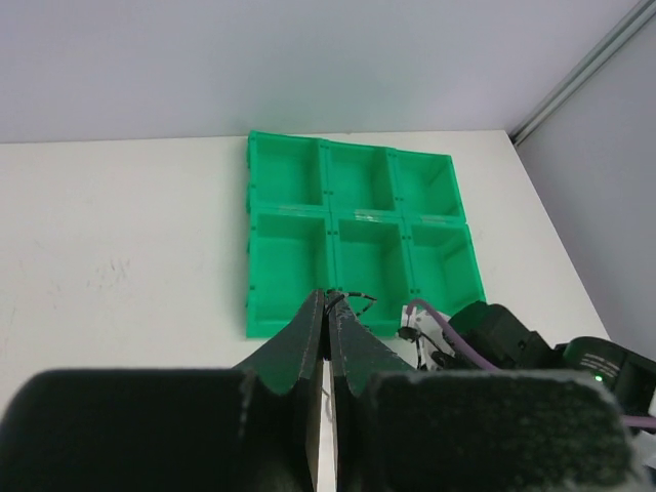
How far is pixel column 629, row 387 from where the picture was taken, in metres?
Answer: Estimated at 0.311 m.
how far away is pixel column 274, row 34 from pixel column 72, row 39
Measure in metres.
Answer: About 0.251 m, straight-line.
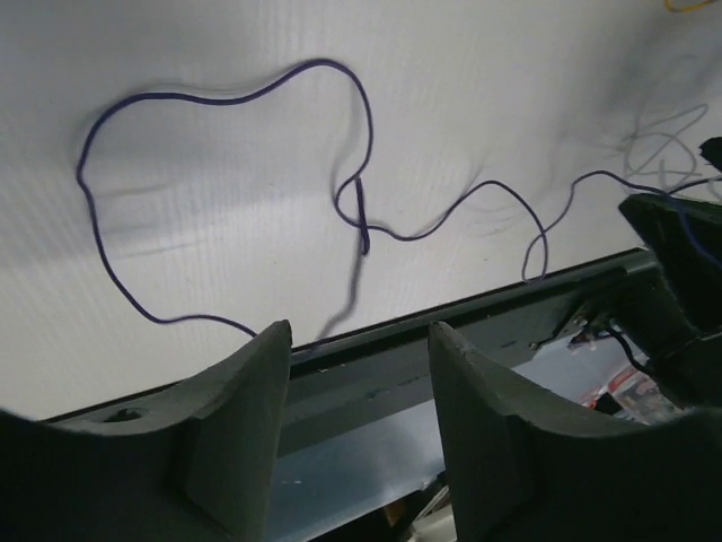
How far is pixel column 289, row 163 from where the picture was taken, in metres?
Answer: Estimated at 0.175 m.
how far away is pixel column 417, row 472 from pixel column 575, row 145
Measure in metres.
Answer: About 0.611 m, straight-line.
